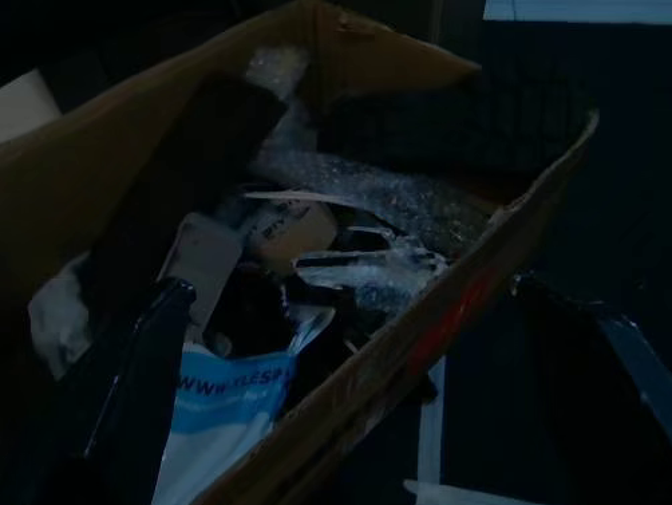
If I'm looking through this camera, how far away is the spot at pixel (474, 97)? No need to be exact.
Approx. 442 millimetres
The spot at pixel (545, 103): less than 1000 millimetres from camera? Answer yes or no.
Yes
I'm trying to figure out how much farther back the spot at pixel (197, 79) is than the spot at pixel (308, 304). Any idea? No need to be exact.
Approx. 104 millimetres
whether the spot at pixel (121, 231) is farther from the viewer than the blue-and-white packet at (224, 379)
Answer yes or no.
Yes
The spot at pixel (95, 429): more than 30 millimetres from the lens or not? Answer yes or no.
Yes
how far away is the spot at pixel (328, 267) from the camera in this shot
No need to be exact.
Approx. 406 millimetres
Find the distance between the spot at pixel (308, 304) and the blue-and-white packet at (224, 379). No need to be exact.
Approx. 79 millimetres
